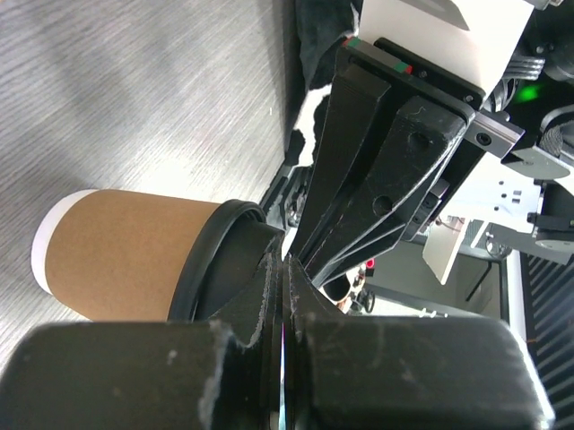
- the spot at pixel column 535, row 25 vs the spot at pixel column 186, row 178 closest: spot at pixel column 535, row 25
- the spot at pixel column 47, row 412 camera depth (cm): 2.9
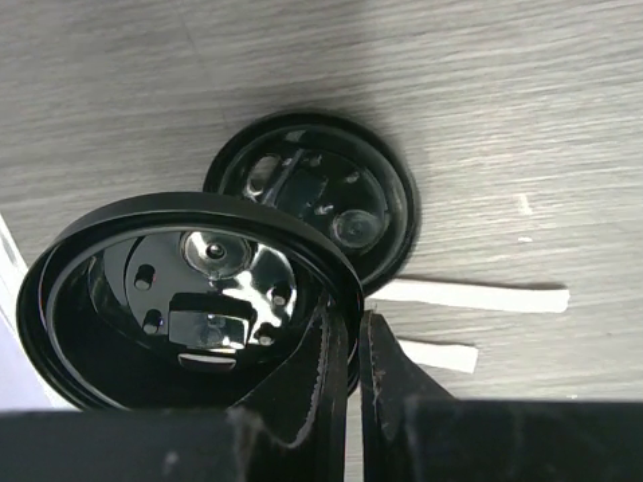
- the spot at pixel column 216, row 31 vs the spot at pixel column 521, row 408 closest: spot at pixel column 521, row 408
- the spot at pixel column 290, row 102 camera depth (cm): 21.9
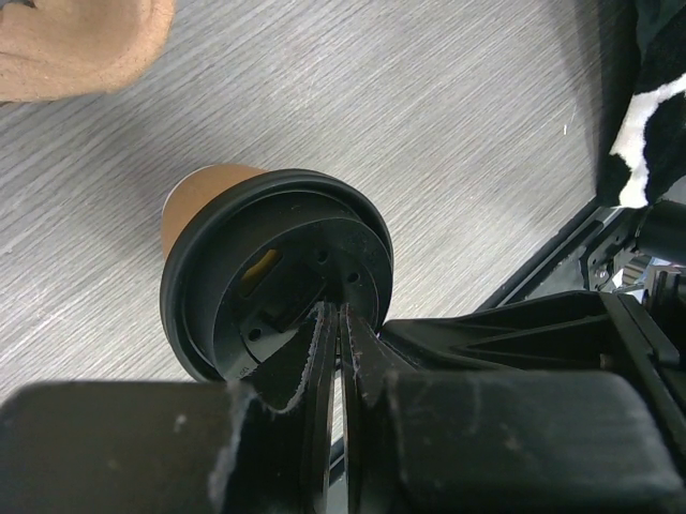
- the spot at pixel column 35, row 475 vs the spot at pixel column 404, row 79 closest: spot at pixel column 35, row 475
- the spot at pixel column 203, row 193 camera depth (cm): 16.4
